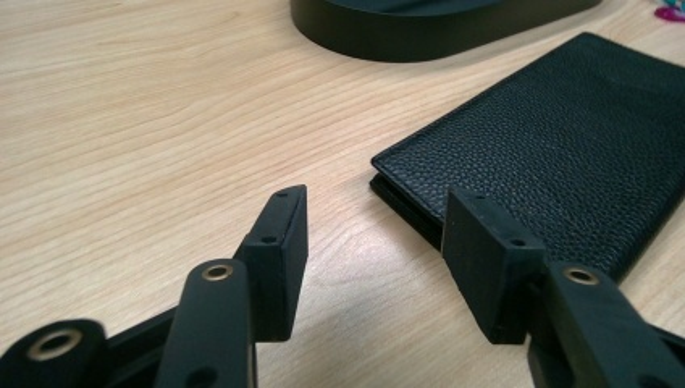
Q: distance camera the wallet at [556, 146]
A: About 16.3 cm.
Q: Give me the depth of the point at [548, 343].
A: About 6.5 cm.
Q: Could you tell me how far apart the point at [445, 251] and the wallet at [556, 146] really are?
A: About 10.2 cm.
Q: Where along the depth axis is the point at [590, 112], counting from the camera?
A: About 18.0 cm.
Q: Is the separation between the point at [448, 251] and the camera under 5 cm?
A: No.
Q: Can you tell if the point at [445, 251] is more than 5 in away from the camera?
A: No.
